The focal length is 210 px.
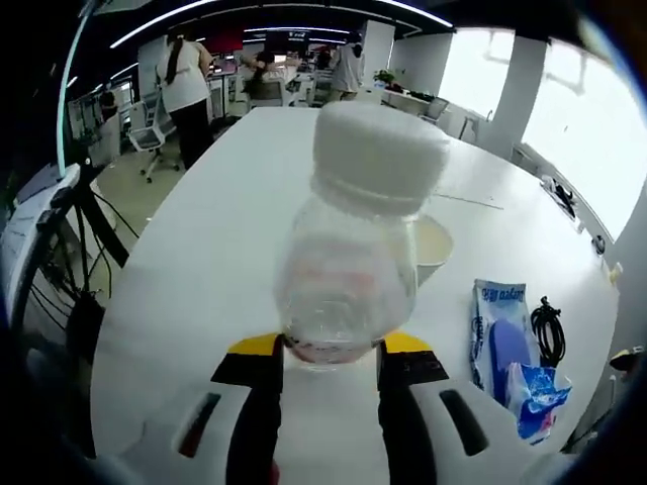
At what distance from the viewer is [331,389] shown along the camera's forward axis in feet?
0.471

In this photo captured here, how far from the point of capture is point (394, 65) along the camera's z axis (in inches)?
151.55

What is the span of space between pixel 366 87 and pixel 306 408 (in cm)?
311.7

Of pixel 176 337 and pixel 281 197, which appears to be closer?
pixel 176 337

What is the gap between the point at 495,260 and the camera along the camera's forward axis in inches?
10.73

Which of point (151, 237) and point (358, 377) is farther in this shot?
point (151, 237)

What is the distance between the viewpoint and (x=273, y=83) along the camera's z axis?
163.2 centimetres

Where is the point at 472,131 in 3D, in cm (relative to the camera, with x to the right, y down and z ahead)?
(201.0, -153.8, 222.8)

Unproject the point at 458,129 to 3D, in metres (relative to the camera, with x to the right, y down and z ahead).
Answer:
(2.038, -1.764, 2.610)

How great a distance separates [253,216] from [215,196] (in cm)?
8.7

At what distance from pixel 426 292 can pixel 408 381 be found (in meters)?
0.179

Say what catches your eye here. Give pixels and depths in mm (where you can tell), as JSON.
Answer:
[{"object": "blue-and-white packet", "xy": [536, 398]}, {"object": "clear bottle", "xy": [354, 273]}, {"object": "worktop", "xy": [202, 263], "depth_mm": 209}, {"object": "coiled black cable", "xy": [548, 328]}, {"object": "pale cup", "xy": [435, 243], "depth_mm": 165}, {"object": "white cap", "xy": [379, 152]}]

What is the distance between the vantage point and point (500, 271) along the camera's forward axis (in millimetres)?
257

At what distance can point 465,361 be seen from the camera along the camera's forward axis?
162mm

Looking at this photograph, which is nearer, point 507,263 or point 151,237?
point 151,237

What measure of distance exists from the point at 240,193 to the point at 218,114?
334.6cm

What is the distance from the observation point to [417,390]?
0.174ft

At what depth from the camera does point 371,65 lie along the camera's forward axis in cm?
378.6
